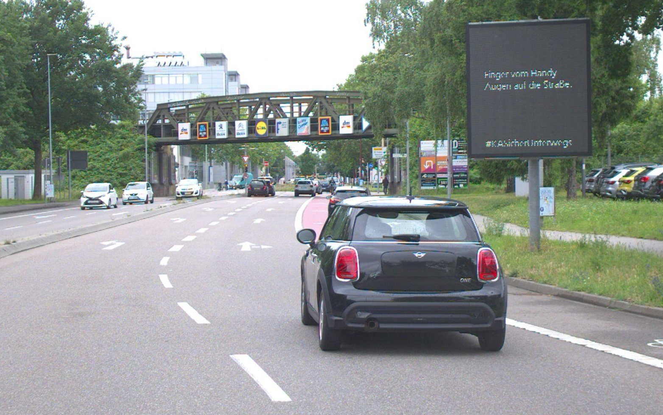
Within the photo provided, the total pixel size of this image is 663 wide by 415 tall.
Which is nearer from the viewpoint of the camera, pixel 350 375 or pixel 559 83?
pixel 350 375

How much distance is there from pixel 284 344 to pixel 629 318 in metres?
5.26

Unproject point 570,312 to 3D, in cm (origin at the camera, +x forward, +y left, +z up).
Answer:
(1818, -297, -130)

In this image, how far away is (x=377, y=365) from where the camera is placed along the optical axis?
1249 centimetres

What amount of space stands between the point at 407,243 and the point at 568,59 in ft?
56.0

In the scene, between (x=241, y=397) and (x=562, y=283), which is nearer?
(x=241, y=397)

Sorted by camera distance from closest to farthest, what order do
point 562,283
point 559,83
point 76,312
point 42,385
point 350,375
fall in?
point 42,385 → point 350,375 → point 76,312 → point 562,283 → point 559,83

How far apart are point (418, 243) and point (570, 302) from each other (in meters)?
7.80

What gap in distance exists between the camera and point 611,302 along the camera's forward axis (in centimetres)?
1912

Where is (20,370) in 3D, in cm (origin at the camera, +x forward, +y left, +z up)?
(1198, 257, -133)

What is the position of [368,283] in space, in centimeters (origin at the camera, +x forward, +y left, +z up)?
(1238, -31, -64)

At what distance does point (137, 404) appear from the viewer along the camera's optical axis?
1012cm

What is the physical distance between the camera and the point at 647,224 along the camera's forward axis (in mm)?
39512

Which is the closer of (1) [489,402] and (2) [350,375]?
(1) [489,402]

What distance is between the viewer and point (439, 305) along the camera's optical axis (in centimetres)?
1224

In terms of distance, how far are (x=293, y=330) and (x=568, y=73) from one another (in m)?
14.8

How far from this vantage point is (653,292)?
18.4 m

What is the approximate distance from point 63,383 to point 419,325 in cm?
301

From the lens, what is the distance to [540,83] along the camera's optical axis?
2893 centimetres

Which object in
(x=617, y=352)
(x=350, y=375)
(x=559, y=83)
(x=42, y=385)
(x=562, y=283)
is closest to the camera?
(x=42, y=385)

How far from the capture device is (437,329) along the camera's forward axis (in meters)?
12.2

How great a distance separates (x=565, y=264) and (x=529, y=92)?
5.05m

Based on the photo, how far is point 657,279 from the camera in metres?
21.1
